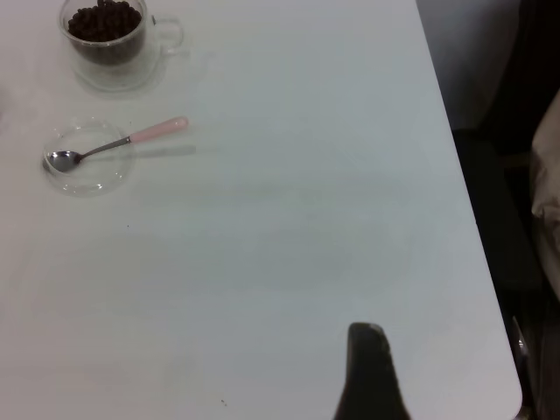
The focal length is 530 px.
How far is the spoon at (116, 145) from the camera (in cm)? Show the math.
True span ≈ 14.0 cm
Endpoints: (51, 164), (186, 126)
Apparent span = √((186 - 51)² + (164 - 126)²) = 140 px
Depth = focal length × true span / apparent span = 530 × 14.0 / 140 = 53.0 cm
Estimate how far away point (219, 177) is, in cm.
54.3
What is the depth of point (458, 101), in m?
1.069
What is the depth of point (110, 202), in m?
0.524
